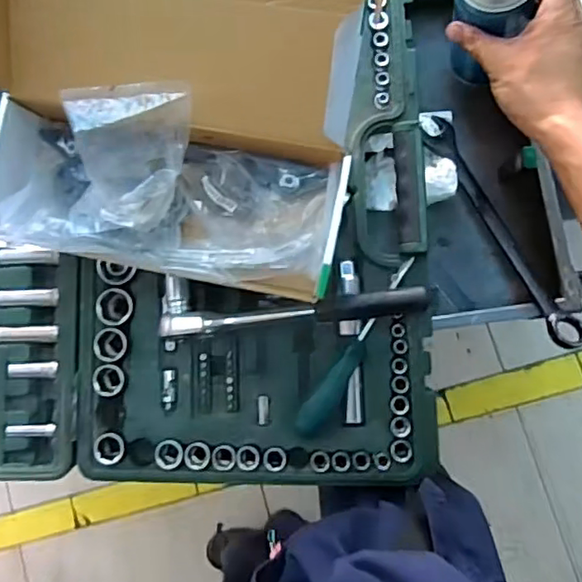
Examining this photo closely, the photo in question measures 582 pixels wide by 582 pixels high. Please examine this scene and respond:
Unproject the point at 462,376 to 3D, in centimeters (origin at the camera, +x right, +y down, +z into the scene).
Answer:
(38.4, 18.0, 142.1)

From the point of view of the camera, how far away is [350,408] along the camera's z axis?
57.6 cm

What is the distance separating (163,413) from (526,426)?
1.043 metres

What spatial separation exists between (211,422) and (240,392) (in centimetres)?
3.8

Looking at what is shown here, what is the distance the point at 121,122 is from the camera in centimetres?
44.6

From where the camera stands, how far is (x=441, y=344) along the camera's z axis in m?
1.416

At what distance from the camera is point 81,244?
1.704ft

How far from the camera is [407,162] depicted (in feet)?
1.813

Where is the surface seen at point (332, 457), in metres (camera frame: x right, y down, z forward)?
(0.035, 0.144, 0.569)

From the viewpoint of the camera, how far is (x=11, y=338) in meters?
0.586

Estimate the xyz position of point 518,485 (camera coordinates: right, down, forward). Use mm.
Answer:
(490, 407, 1403)

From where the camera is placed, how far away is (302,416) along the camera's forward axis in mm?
555

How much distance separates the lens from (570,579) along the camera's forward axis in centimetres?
135.4

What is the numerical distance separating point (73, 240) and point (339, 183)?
237 mm

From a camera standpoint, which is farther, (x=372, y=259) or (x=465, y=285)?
(x=465, y=285)

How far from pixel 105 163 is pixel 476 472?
1219 mm

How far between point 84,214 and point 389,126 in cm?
29.5

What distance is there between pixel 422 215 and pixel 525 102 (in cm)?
13.4

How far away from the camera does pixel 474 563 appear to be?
504mm
